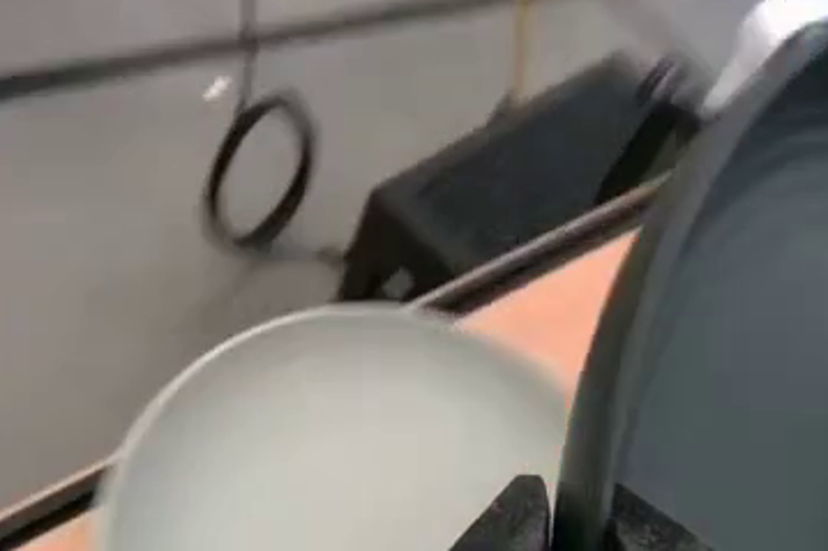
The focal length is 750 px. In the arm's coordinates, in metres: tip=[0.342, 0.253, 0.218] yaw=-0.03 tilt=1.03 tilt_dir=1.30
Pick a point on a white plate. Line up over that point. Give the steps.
White plate: pixel (307, 496)
Spot straight below the gripper: (566, 518)
Error right in the image ≈ -0.021 m
Error up in the image ≈ 0.084 m
Image right, in the arm's axes = (cos(yaw), sin(yaw)) = (cos(-0.03), sin(-0.03)) = (1.000, -0.030)
Image up, in the arm's axes = (-sin(yaw), cos(yaw)) = (0.030, 1.000)
Move = error right · image right + error up · image up = -0.021 · (1.000, -0.030) + 0.084 · (0.030, 1.000) = (-0.018, 0.085) m
New position = tip + move = (0.342, 0.253) + (-0.018, 0.085) = (0.324, 0.338) m
Length of the move = √((-0.018)² + 0.085²) = 0.087 m
Lined up before the move (within 0.02 m)? 0.087 ≥ 0.02, so no
